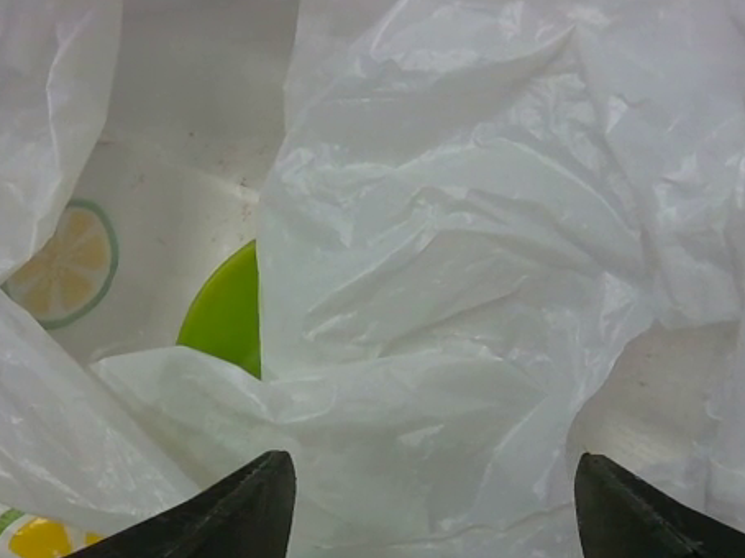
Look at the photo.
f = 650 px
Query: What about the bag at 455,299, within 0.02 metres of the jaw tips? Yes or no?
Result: no
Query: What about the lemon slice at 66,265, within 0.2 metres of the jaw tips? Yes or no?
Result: no
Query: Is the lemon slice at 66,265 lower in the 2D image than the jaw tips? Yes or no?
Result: no
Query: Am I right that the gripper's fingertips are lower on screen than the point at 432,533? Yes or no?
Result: no
